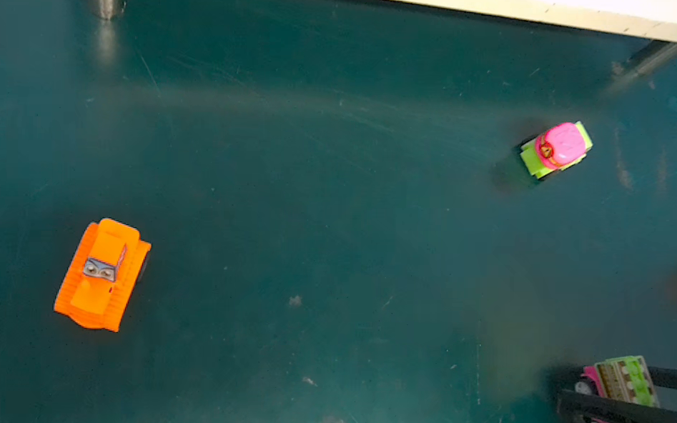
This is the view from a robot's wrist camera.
| the point at (186, 183) depth value | 25.1 centimetres |
| the point at (63, 134) distance from lens | 23.2 centimetres |
| less depth (the point at (53, 170) vs the orange vehicle at (104, 275)) | The orange vehicle at (104, 275) |
| depth at the point at (571, 341) | 33.0 centimetres |
| the point at (524, 353) or the point at (32, 113) in front | The point at (32, 113) |
| the point at (301, 79) depth value | 30.6 centimetres |
